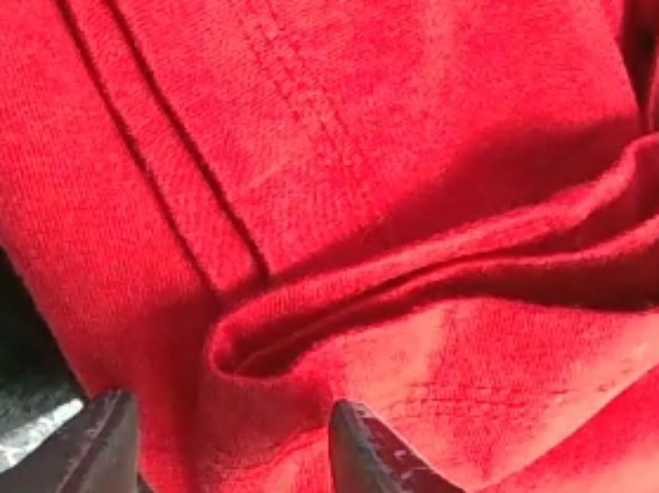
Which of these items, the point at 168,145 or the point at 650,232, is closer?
the point at 168,145

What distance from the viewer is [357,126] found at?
160 millimetres

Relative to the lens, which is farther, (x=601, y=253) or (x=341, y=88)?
(x=601, y=253)

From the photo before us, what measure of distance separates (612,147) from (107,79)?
10.4 centimetres

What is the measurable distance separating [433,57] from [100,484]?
3.85 inches

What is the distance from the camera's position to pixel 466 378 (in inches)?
6.84

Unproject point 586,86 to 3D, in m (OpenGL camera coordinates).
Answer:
(0.049, 0.031, -0.184)

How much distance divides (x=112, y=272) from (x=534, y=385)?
85mm

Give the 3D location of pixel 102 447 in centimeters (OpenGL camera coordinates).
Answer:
(-2.9, -2.6, -11.4)

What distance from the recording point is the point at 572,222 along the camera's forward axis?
0.183 metres

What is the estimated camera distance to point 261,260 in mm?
155

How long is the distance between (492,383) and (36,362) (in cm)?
8.4

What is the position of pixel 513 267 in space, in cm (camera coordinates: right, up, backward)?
(3.4, -0.4, -17.6)

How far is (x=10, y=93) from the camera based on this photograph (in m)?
0.127

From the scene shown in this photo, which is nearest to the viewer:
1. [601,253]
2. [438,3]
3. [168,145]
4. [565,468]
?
[168,145]

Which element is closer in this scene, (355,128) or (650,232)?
(355,128)

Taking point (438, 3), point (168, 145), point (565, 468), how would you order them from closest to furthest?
point (168, 145) → point (438, 3) → point (565, 468)

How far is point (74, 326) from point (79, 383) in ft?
0.047

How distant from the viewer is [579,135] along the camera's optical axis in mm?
186

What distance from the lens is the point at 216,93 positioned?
0.474 ft

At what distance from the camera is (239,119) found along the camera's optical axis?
0.484ft

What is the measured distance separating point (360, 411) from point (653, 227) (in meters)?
0.086

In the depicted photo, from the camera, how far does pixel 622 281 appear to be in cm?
19.4
